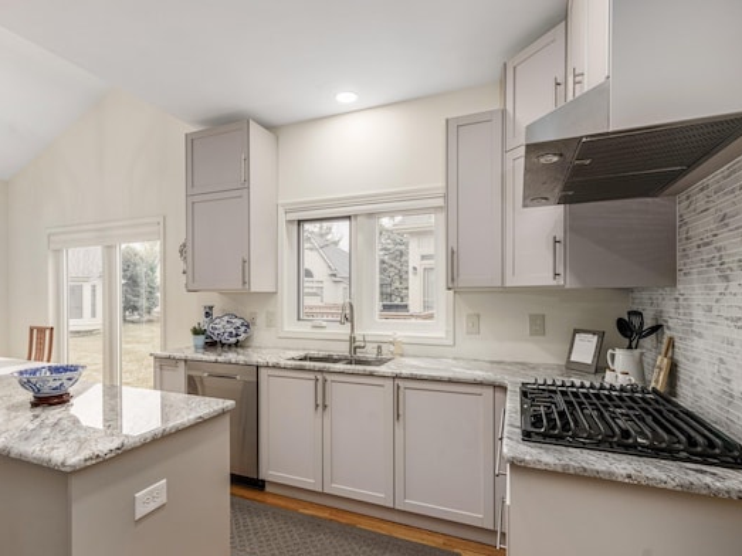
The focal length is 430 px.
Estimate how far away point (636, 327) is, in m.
2.158
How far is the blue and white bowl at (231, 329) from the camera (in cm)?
340.0
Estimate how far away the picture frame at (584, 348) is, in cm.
237.9
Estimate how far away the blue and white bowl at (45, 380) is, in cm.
146.7
